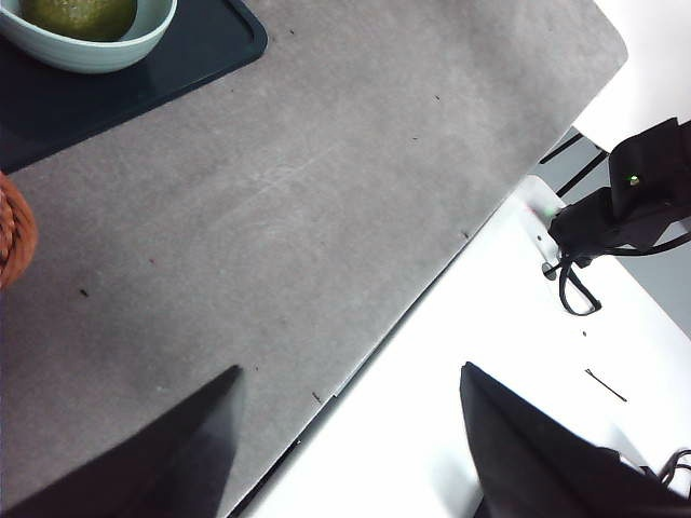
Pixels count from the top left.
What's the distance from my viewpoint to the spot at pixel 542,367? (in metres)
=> 0.448 m
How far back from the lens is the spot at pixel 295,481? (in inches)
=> 12.0 in
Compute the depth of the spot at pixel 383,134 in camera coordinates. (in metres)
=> 0.463 m
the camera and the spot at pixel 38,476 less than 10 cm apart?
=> No
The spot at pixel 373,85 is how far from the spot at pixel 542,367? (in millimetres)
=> 311 mm
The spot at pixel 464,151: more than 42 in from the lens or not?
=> No
